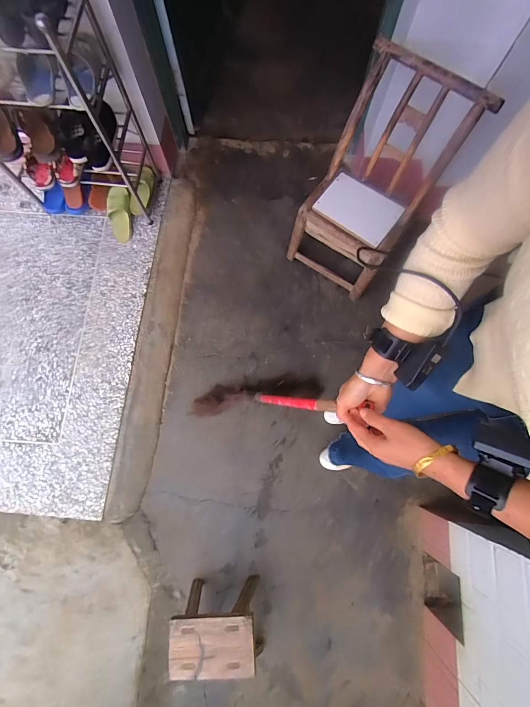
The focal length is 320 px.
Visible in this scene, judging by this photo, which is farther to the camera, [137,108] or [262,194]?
[262,194]

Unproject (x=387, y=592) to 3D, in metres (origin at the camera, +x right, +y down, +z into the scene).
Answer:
(0.430, 0.840, 1.126)

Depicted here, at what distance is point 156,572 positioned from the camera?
1151mm

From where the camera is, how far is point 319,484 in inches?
48.08

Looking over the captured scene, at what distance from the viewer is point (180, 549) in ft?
3.831

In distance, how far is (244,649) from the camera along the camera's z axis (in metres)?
0.906

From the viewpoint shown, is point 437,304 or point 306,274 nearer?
point 437,304

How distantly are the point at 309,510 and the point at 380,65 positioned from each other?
1439 mm

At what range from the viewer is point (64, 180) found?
124.0cm

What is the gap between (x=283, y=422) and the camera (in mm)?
1274

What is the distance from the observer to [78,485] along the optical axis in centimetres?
119.7

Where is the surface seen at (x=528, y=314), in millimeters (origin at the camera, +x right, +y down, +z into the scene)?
(196, -29, 238)

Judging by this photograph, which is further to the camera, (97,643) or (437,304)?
(97,643)

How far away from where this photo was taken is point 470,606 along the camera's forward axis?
853 millimetres

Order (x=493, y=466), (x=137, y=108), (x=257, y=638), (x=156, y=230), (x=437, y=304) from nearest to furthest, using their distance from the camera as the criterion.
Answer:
(x=493, y=466) → (x=437, y=304) → (x=257, y=638) → (x=137, y=108) → (x=156, y=230)

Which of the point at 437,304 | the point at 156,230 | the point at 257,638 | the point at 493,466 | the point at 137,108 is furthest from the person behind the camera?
the point at 156,230

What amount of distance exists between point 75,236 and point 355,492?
1.595 meters

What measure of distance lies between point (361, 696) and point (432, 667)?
10.01 inches

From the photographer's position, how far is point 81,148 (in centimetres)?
105.8

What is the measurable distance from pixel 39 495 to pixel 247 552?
0.799 meters

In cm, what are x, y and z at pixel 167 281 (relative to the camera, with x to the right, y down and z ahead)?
(-42.5, -31.2, 139.4)

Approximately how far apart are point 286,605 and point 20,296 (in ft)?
5.259

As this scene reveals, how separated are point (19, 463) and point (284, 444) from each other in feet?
3.347
